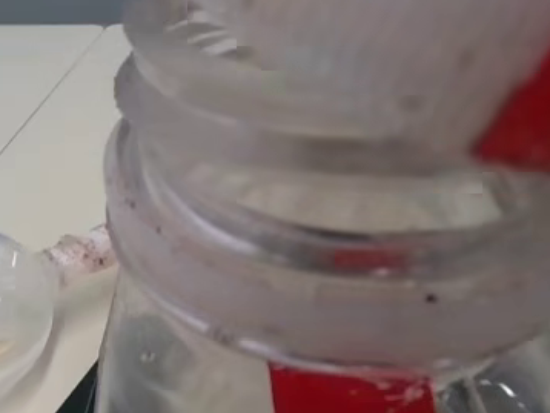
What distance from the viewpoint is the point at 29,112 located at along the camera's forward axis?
0.438 metres

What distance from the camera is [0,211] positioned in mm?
331

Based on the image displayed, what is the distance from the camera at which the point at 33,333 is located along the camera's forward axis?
0.755 feet

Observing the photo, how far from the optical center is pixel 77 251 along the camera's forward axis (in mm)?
248

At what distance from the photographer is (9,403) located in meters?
0.217
